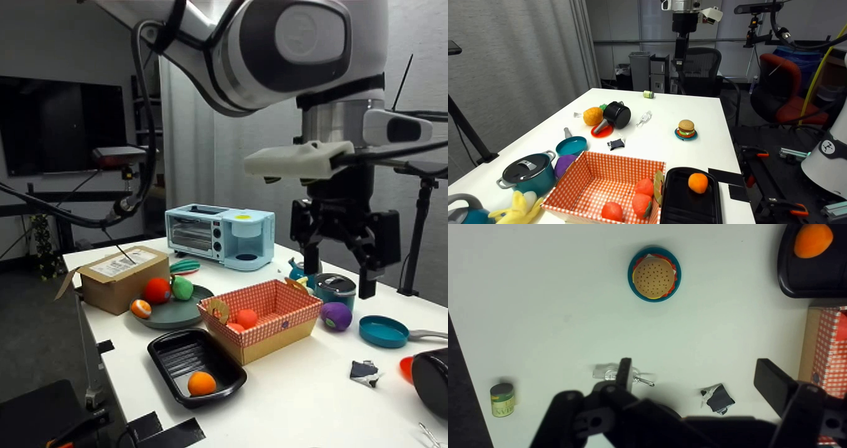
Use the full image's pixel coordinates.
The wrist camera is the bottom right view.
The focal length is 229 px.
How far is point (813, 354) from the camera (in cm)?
41.6
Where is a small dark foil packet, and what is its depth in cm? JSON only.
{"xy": [721, 399], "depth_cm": 51.9}
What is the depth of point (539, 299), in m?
0.46
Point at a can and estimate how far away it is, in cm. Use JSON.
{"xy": [503, 400], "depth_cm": 49.8}
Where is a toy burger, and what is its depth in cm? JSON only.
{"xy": [653, 277], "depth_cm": 36.2}
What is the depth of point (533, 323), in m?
0.48
